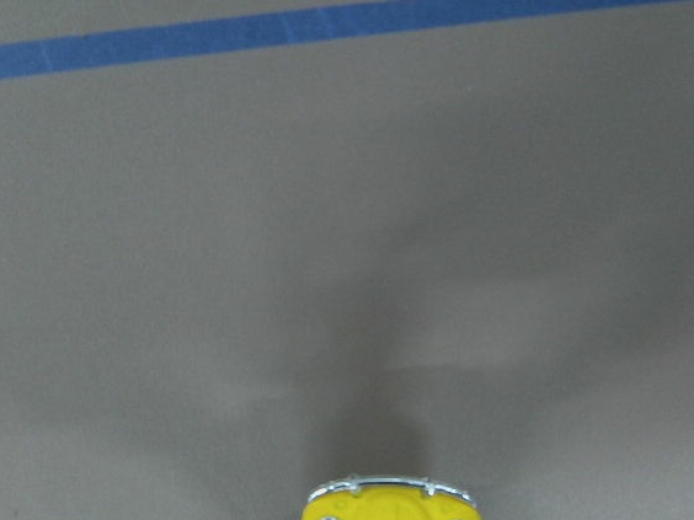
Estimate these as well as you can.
[request] From the camera, how far is the point at (220,225)? Measure in centimeters.
[reply] 17.4
[request] Depth reading at the point at (406,200)? Measure in centimeters.
[reply] 17.7
[request] Estimate how far the point at (569,347) lies from the point at (86,440) in the physical scene. Measure in centimeters.
[reply] 15.2
[request] Does the gap between the lens and the point at (418,200) exceed 10 cm? Write 1 for yes and 0 for no.
[reply] 1
[request] So how far away from us is the point at (86,440) in this picture? Measure in centimeters.
[reply] 17.3
[request] What's the camera's distance to the point at (569,347)? Measure in centimeters.
[reply] 18.2
[request] Say the depth of the point at (165,500). Measure in centimeters.
[reply] 17.2
